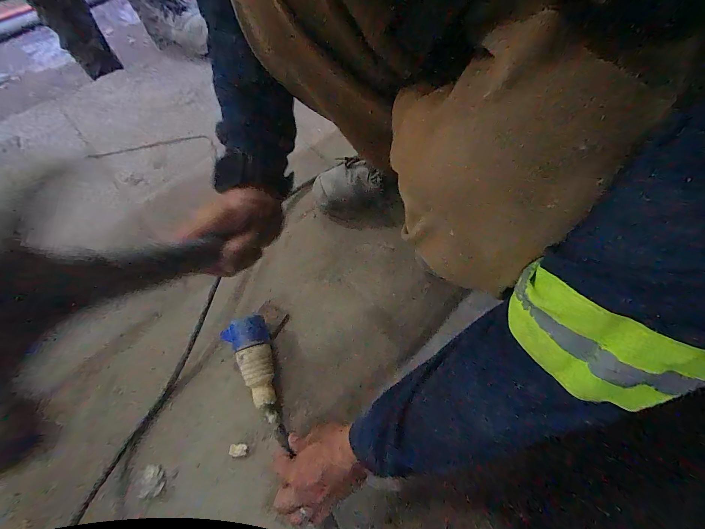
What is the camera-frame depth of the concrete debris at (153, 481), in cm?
38.6
